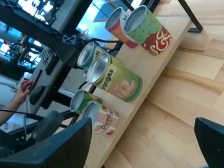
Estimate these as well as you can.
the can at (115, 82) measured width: 0.062m
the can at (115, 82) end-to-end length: 0.118m
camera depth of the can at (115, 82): 0.328m
